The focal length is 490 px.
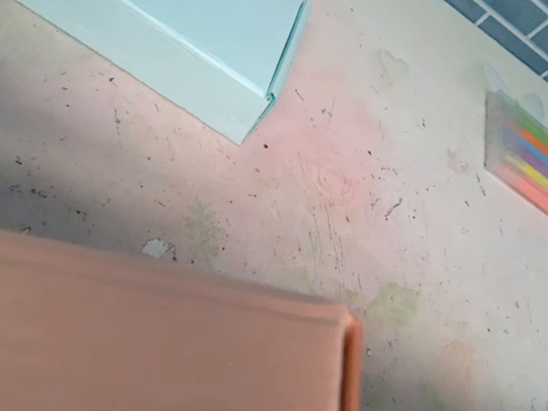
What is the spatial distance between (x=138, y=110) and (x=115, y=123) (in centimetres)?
1.8

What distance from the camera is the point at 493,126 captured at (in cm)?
48.4

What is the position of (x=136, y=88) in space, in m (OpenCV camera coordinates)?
(-0.082, -0.066, 0.307)

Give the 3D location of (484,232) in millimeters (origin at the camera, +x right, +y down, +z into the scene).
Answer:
(189, 24, 422)

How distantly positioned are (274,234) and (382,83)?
19.7cm

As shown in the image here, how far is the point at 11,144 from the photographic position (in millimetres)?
257

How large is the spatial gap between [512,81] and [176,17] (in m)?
0.441

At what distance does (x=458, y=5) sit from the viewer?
1.973ft

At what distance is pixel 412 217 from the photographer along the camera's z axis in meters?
0.384

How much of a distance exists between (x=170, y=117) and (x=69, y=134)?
0.198ft

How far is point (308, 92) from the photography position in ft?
1.254

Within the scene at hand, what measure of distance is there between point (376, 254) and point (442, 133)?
165 mm

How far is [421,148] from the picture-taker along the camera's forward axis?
426mm

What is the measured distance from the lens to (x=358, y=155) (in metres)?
0.382

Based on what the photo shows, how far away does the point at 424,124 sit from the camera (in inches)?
17.41

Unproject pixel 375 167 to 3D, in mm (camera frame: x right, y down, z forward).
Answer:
(83, -28, 386)

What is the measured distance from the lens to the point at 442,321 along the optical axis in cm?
35.5
